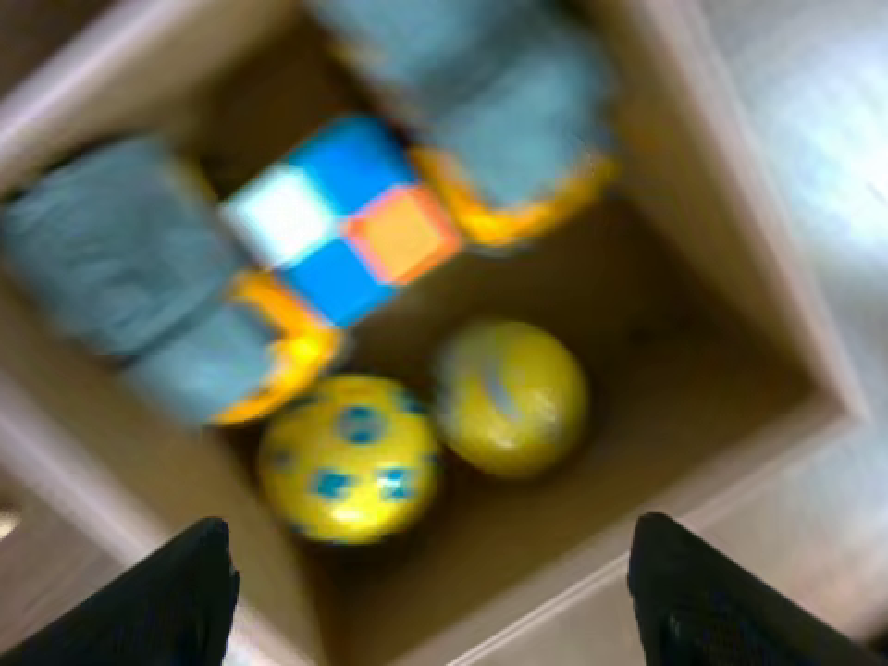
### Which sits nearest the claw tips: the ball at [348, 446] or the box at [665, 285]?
Looking at the ball at [348, 446] and the box, the one closer to the robot's fingers is the ball.

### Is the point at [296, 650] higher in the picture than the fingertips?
No.

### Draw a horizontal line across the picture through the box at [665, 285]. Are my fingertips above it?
No.

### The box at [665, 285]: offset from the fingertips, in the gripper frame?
In the end effector's own frame, reaching the box at [665, 285] takes a move of 96 mm right, 21 mm down and 165 mm forward.

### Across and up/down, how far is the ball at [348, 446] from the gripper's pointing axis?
To center the ball at [348, 446] on the tool axis, the gripper moves 30 mm left and 55 mm down.

